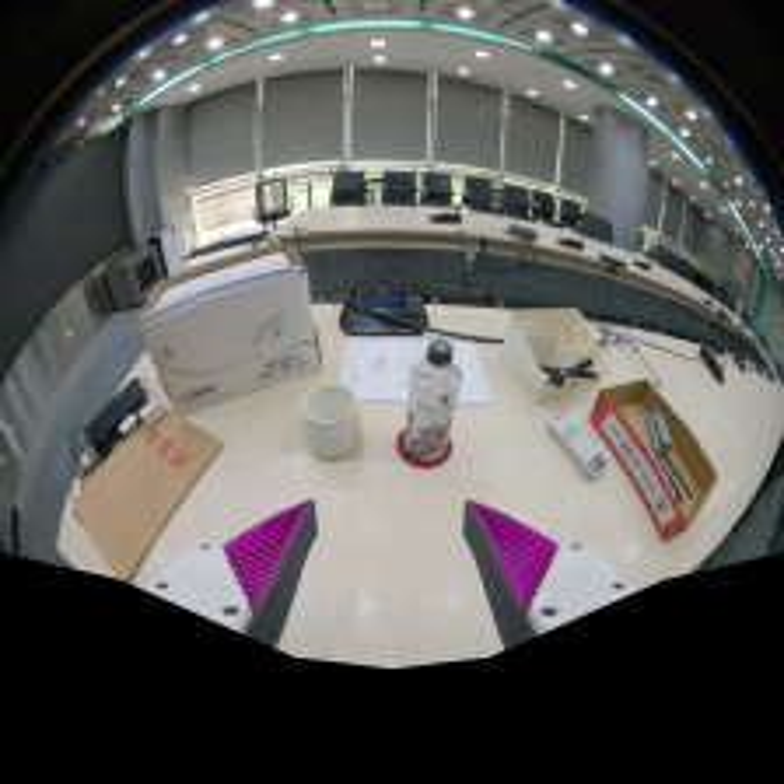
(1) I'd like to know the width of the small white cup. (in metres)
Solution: Roughly 0.075 m
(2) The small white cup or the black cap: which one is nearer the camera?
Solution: The black cap
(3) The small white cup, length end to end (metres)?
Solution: Roughly 0.109 m
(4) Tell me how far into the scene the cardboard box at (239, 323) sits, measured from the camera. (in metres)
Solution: Roughly 0.457 m
